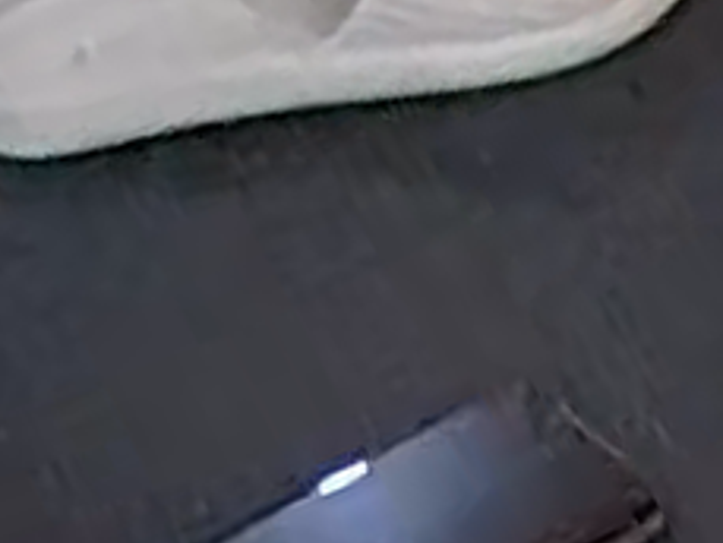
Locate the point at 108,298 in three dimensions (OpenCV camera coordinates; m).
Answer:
(-0.098, 0.010, 0.875)

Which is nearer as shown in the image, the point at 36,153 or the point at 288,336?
the point at 36,153

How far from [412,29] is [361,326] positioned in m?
0.175

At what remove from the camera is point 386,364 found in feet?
3.016

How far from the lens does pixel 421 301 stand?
89.5 centimetres

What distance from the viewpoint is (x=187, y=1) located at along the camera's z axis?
31.70 inches

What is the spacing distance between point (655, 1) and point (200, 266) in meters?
0.204

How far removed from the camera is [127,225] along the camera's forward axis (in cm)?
83.7

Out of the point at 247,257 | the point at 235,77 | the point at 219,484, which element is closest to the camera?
the point at 235,77

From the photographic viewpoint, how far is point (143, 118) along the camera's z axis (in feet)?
2.569

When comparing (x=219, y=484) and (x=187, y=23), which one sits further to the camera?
(x=219, y=484)

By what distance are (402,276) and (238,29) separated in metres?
0.135

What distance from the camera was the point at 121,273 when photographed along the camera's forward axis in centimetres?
86.2

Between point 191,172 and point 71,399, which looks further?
point 71,399

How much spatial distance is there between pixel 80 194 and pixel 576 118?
0.608 feet

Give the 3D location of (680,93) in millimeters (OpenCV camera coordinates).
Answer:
(121, -68, 826)

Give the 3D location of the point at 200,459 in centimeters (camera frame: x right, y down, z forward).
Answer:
(-6.8, 8.0, 95.3)

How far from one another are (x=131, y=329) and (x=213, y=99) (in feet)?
0.490

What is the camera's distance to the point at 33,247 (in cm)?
85.1

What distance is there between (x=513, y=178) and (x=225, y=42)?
0.124 metres

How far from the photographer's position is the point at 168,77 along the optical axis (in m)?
0.778

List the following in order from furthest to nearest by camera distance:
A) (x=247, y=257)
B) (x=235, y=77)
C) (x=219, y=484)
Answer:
1. (x=219, y=484)
2. (x=247, y=257)
3. (x=235, y=77)

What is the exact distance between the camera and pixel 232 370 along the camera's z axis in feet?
2.992
